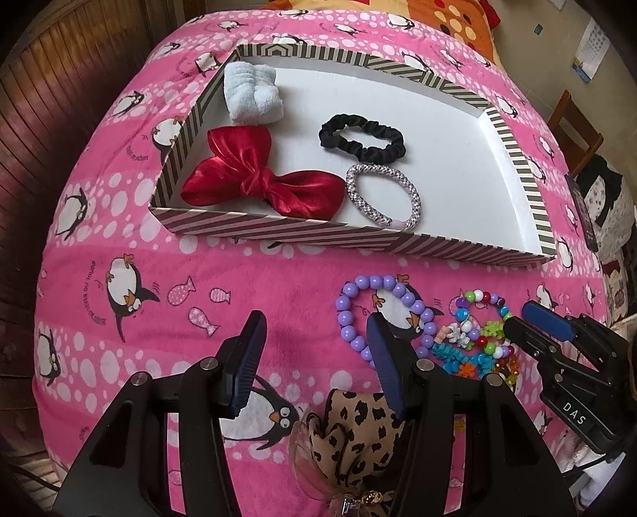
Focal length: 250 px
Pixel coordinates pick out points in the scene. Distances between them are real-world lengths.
need distance the spot at <332, 401> to the spot at <333, 190>
Close to 13.0 centimeters.
Find the depth of the spot at <332, 401>.
The depth is 11.6 centimeters.
What's the camera's distance to the spot at <409, 259>?
I'd estimate 16.5 centimeters.
Check: the spot at <424, 120> nearer than 50 centimeters to camera? Return a boolean.
true
